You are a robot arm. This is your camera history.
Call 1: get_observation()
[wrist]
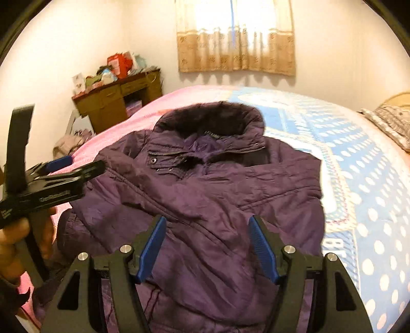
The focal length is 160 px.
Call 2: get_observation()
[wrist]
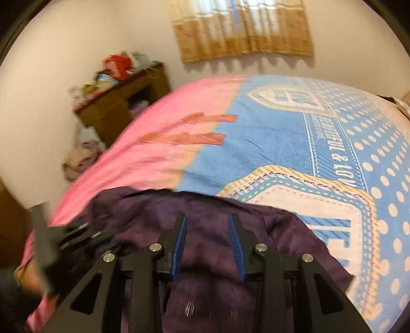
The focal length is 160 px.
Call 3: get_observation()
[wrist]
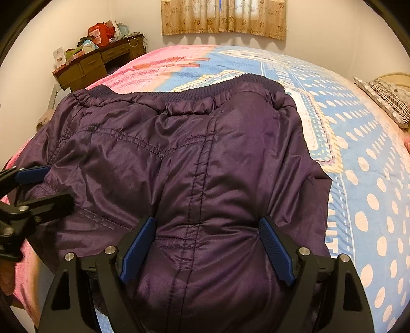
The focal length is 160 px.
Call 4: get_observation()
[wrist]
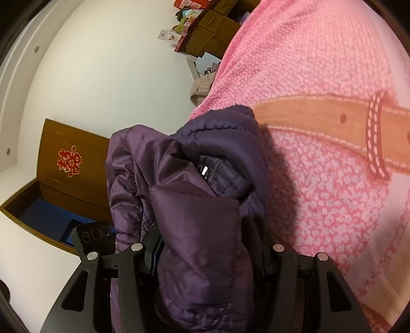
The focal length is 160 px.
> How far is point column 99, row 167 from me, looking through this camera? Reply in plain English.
Looking through the camera, point column 99, row 167 is about 1.414 m away.
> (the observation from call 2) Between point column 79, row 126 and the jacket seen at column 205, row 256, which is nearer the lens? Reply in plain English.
Of point column 79, row 126 and the jacket seen at column 205, row 256, the one nearer the lens is the jacket seen at column 205, row 256.
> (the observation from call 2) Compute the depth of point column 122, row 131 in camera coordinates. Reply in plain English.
The distance between the lens and point column 122, row 131 is 1.316 m.
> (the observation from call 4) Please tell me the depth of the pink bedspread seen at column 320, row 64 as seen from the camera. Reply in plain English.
The pink bedspread seen at column 320, row 64 lies at roughly 0.077 m from the camera.
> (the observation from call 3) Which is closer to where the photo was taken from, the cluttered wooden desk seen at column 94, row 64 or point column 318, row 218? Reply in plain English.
Comparing the cluttered wooden desk seen at column 94, row 64 and point column 318, row 218, the smaller distance from the camera belongs to point column 318, row 218.
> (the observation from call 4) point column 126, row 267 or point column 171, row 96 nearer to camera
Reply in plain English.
Looking at point column 126, row 267 and point column 171, row 96, the camera sits closer to point column 126, row 267.
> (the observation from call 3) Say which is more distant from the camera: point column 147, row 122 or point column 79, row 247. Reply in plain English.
Of the two, point column 147, row 122 and point column 79, row 247, the farther is point column 147, row 122.
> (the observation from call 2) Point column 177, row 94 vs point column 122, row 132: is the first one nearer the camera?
yes
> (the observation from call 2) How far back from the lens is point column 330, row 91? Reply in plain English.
Point column 330, row 91 is at a depth of 0.478 m.
